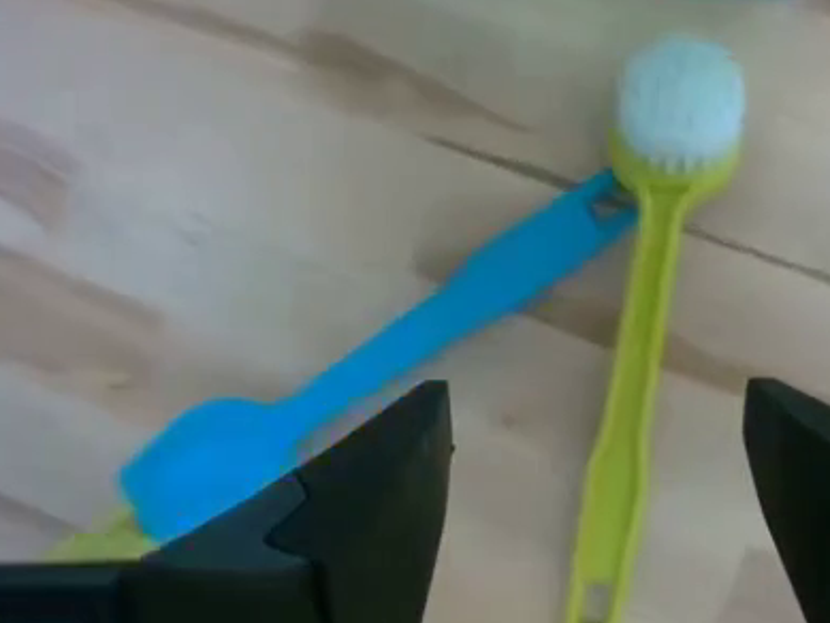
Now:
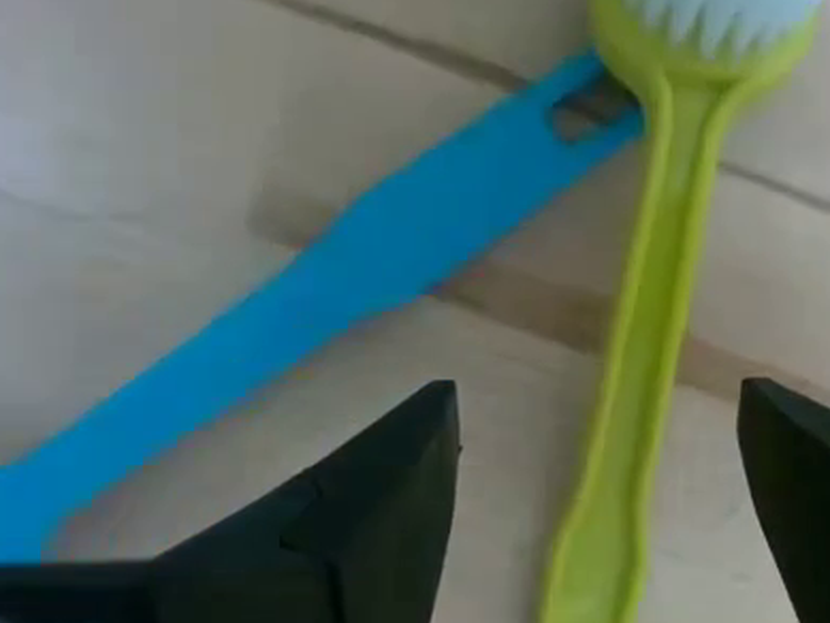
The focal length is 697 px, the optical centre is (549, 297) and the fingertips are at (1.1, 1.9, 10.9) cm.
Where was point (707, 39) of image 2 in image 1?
[672, 164]
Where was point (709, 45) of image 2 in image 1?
[673, 168]
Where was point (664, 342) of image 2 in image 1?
[654, 339]
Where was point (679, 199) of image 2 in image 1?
[655, 260]
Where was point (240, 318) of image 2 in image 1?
[404, 322]
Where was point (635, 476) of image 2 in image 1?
[638, 423]
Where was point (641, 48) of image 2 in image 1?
[632, 168]
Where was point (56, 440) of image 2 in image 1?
[302, 385]
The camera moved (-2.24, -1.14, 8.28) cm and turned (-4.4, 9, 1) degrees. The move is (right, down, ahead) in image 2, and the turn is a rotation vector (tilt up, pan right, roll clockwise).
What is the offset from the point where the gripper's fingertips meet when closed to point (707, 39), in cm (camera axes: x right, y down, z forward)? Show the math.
Same point in image 1: (672, 164)
Lens distortion: small
Corrected for the turn = (672, 164) rotated by (4.4, -9, -1) degrees = (560, 109)
Disparity in x = 560 − 707 = -147 px
Pixels from centre = 560 − 549 = 11 px
Depth = (focal length × move right − pixels from centre × move ahead) ÷ disparity = (697 × (-2.24) − 11 × 8.28) ÷ (-147) = (-1561.28 − 91.08) ÷ (-147) = -1652.36 ÷ (-147) = 11.2 cm
Right of the camera = (x − centre x) × depth ÷ focal length = (707 − 549) × 11.2 ÷ 697 = 2.5 cm
Down from the camera = (y − centre y) × depth ÷ focal length = (39 − 297) × 11.2 ÷ 697 = -4.1 cm
Offset = (right, down, depth) − fingertips = (2.5, -4.1, 11.2) − (1.1, 1.9, 10.9) = (1.4, -6.0, 0.3) cm
Between the fingers? no
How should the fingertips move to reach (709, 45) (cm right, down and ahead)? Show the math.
Same point in image 1: (673, 168)
Lens distortion: small
Corrected for the turn = (673, 168) rotated by (4.4, -9, -1) degrees = (561, 113)
Disparity in x = 561 − 709 = -148 px
Pixels from centre = 561 − 549 = 12 px
Depth = (focal length × move right − pixels from centre × move ahead) ÷ disparity = (697 × (-2.24) − 12 × 8.28) ÷ (-148) = (-1561.28 − 99.36) ÷ (-148) = -1660.64 ÷ (-148) = 11.2 cm
Right of the camera = (x − centre x) × depth ÷ focal length = (709 − 549) × 11.2 ÷ 697 = 2.6 cm
Down from the camera = (y − centre y) × depth ÷ focal length = (45 − 297) × 11.2 ÷ 697 = -4.0 cm
Offset = (right, down, depth) − fingertips = (2.6, -4.0, 11.2) − (1.1, 1.9, 10.9) = (1.5, -5.9, 0.3) cm
Between the fingers? no
